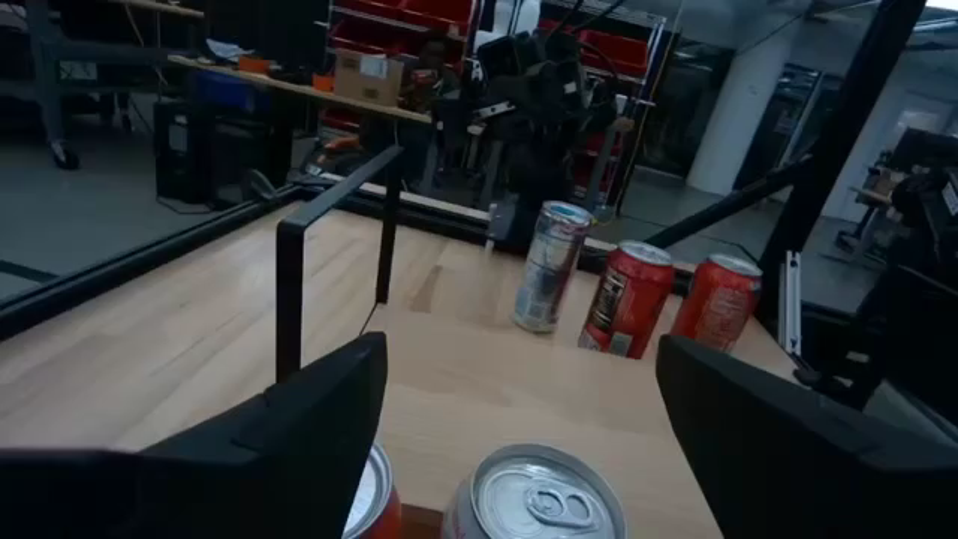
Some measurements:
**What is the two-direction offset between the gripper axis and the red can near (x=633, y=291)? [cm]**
right: 13.0 cm, down: 11.4 cm

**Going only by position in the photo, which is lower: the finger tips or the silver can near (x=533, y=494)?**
the silver can near (x=533, y=494)

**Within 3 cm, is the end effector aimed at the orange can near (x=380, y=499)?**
no

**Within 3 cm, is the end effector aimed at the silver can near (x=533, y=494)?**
no

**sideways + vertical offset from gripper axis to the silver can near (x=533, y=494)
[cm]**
right: 0.8 cm, down: 7.5 cm

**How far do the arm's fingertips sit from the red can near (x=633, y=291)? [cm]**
36.7 cm

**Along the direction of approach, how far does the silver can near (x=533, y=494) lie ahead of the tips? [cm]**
3.6 cm

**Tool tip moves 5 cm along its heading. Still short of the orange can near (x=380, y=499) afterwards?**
no

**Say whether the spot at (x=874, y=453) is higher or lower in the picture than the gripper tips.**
lower

